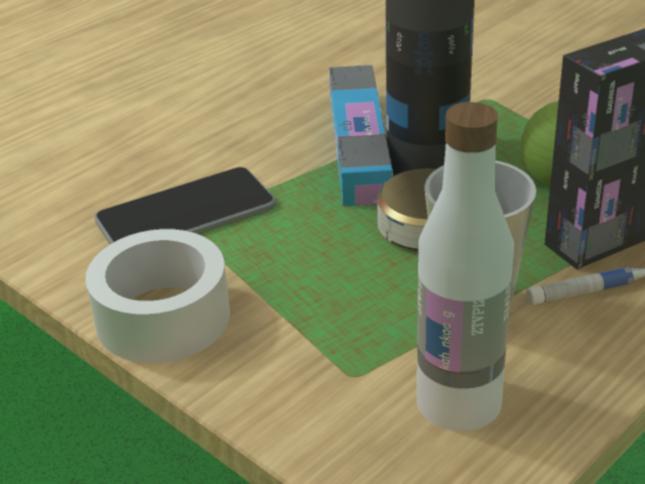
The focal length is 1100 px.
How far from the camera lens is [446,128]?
2.105 feet

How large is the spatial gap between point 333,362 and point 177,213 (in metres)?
0.233

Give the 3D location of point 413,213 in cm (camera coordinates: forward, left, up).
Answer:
(90.2, -7.5, 2.4)

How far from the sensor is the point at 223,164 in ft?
3.418

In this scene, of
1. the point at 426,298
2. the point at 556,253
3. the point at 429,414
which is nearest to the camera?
the point at 426,298

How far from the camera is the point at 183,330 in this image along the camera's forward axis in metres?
0.809

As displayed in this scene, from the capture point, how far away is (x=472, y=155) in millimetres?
639

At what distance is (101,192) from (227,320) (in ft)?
0.765

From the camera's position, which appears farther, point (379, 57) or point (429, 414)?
point (379, 57)

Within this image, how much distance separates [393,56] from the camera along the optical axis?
94.6cm

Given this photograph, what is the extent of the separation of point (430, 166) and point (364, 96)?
0.118 meters

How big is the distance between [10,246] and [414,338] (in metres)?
0.366

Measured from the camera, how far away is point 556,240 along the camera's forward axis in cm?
89.9

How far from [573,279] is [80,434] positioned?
1186 mm

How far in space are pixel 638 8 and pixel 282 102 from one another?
1.493 feet

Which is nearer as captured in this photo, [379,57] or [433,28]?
[433,28]

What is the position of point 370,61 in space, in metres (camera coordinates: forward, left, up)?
(1.203, -0.053, 0.199)

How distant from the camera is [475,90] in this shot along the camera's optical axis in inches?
44.87

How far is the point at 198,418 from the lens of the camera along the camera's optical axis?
772mm

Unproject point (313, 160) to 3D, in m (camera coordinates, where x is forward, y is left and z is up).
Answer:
(1.041, 0.008, 0.077)

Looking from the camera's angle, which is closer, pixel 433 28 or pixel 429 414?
pixel 429 414

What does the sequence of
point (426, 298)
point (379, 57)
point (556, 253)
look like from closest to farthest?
point (426, 298), point (556, 253), point (379, 57)

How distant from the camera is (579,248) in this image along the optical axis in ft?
2.873
